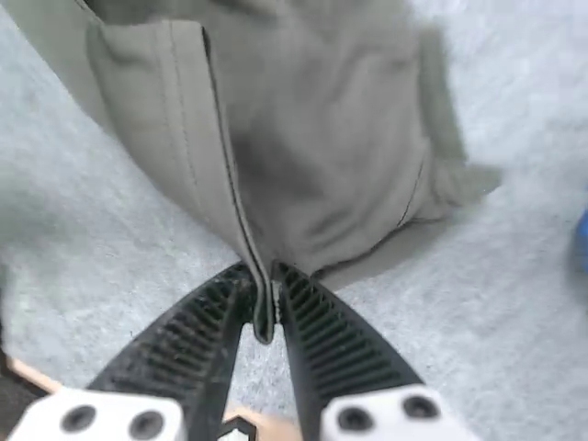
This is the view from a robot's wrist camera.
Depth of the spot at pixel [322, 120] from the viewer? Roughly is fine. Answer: Seen from the camera, the spot at pixel [322, 120] lies at a depth of 0.21 m.
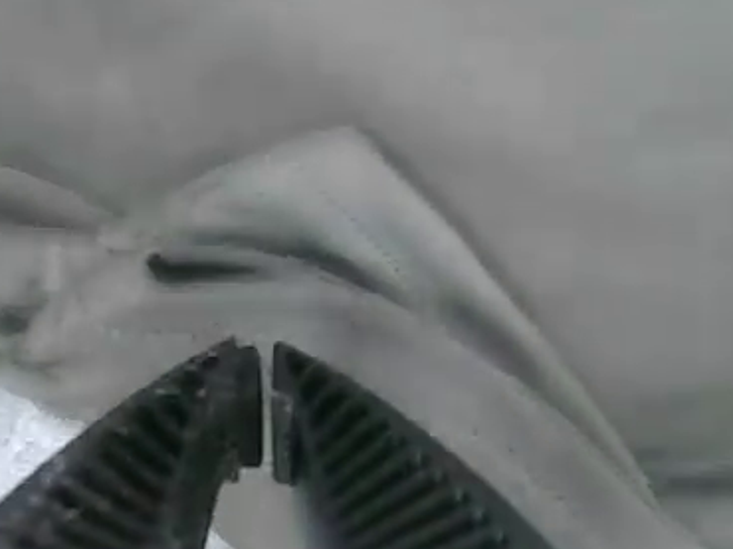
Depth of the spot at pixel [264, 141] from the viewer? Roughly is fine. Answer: Seen from the camera, the spot at pixel [264, 141] lies at a depth of 0.15 m.
